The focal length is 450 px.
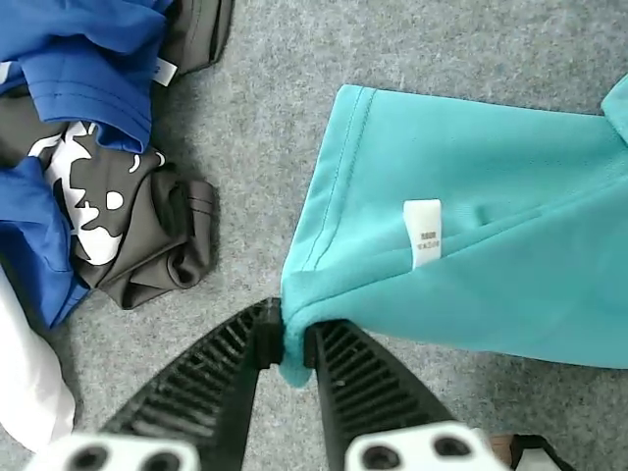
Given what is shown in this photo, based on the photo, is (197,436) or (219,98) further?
(219,98)

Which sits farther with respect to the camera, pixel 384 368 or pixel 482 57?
pixel 482 57

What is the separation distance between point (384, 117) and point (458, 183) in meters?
0.050

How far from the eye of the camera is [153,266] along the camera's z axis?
259mm

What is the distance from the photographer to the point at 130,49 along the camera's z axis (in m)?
0.241

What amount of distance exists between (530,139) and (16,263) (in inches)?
11.71

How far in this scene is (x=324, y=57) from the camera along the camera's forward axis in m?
0.251

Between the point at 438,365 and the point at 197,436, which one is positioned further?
the point at 438,365

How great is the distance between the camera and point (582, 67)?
8.62 inches

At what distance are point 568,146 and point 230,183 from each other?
0.175 m

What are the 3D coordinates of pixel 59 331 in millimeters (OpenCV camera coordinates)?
(-162, 66, 298)

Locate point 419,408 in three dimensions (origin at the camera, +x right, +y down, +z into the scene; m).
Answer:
(0.022, 0.034, 0.086)

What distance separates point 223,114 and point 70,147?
0.088m

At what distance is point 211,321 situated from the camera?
10.67 inches

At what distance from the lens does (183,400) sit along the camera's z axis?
88 millimetres

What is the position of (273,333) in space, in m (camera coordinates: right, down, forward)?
(-0.008, 0.027, 0.119)

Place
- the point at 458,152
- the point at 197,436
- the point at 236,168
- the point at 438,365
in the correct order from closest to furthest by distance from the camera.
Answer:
the point at 197,436 < the point at 458,152 < the point at 438,365 < the point at 236,168

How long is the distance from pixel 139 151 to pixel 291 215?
3.55 inches

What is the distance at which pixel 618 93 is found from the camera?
20.5 cm

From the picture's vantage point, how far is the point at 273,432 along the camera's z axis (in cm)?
26.0

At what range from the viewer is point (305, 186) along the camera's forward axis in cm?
25.4

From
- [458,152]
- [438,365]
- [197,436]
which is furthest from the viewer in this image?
[438,365]

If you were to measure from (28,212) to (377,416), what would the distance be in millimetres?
227
